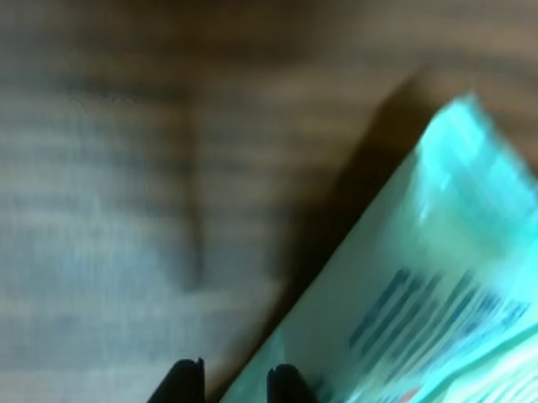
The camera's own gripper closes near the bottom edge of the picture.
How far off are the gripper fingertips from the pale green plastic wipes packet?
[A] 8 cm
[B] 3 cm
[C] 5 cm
[C]
